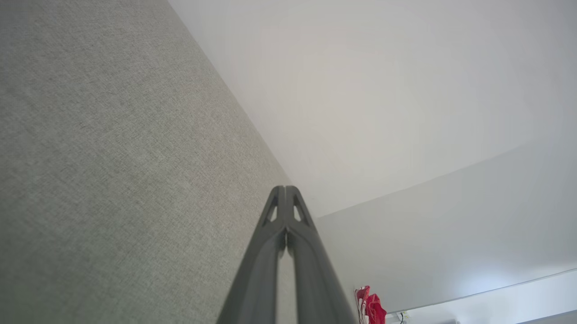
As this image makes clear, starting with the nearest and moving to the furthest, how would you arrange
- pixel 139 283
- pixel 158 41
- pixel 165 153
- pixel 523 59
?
pixel 139 283
pixel 165 153
pixel 158 41
pixel 523 59

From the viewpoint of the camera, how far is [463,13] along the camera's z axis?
0.424 m

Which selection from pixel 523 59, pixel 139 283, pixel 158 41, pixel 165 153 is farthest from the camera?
pixel 523 59

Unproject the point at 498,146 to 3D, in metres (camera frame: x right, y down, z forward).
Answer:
(0.581, -0.025, 0.589)

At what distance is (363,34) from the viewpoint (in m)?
0.465

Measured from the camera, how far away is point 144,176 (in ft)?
0.580

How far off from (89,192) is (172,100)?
133 millimetres

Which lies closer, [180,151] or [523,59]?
[180,151]

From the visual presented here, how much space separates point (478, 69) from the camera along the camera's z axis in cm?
48.0

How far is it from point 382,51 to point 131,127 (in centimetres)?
49.8

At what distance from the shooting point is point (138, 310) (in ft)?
0.458

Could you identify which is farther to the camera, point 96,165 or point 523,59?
point 523,59

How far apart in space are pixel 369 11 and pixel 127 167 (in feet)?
1.640

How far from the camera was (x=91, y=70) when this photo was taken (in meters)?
0.175

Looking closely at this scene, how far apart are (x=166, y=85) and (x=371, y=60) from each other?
0.432 metres

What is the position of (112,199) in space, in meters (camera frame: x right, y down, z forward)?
(-0.123, 0.031, 0.151)

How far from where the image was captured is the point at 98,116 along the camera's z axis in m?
0.165

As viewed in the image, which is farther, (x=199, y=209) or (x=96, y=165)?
(x=199, y=209)

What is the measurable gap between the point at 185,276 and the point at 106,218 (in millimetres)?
73

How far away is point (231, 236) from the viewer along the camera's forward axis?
22.9 centimetres

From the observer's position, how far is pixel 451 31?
44.6cm

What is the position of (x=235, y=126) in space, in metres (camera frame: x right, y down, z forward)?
(-0.080, -0.044, 0.336)

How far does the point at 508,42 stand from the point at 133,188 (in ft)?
2.293
